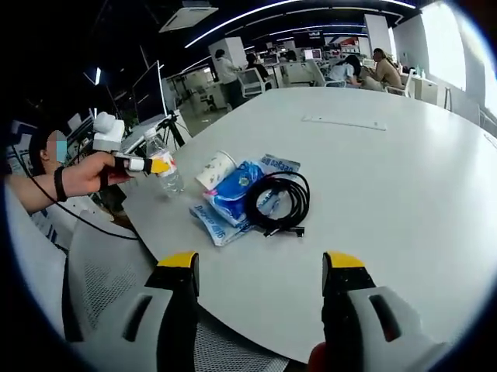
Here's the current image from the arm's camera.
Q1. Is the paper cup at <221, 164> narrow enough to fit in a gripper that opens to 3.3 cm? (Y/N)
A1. N

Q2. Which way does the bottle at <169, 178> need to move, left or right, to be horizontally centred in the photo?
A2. right

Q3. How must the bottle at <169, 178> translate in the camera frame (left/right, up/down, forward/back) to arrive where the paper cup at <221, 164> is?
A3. right: 12.7 cm; up: 2.8 cm; back: 0.7 cm

